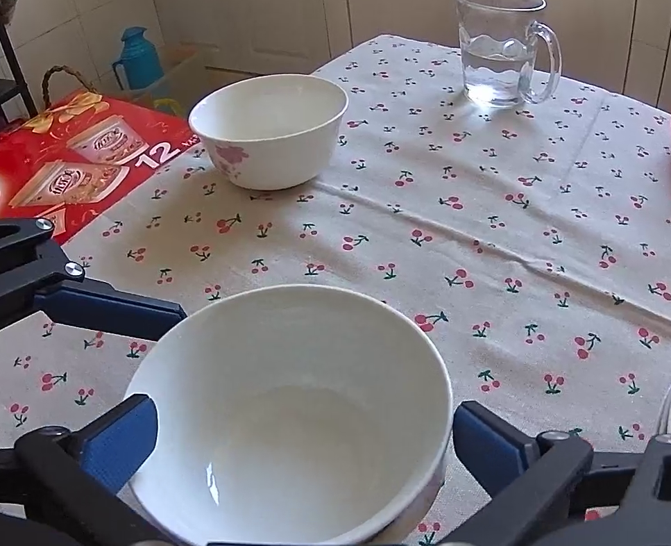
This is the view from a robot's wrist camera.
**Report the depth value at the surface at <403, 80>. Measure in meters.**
approximately 0.478 meters

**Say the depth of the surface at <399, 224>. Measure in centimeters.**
approximately 32.7 centimeters

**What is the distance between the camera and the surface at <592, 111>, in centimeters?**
approximately 41.8 centimeters

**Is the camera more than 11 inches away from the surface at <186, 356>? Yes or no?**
no

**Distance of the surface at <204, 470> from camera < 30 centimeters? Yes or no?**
yes

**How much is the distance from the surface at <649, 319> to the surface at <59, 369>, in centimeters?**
approximately 33.6 centimeters

